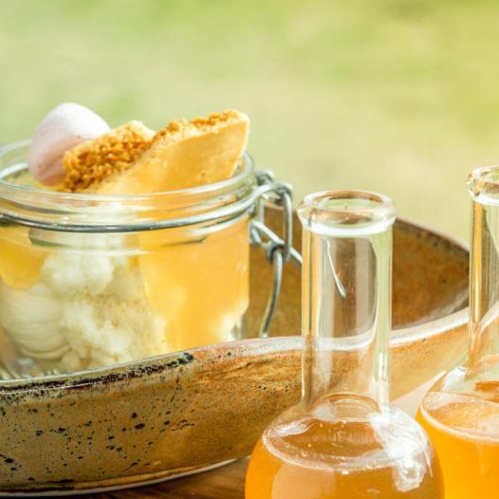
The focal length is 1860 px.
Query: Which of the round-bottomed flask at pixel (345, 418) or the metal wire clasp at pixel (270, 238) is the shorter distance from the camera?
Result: the round-bottomed flask
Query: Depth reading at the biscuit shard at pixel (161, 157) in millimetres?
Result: 667 mm
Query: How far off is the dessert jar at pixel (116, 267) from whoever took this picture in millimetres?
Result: 670 mm
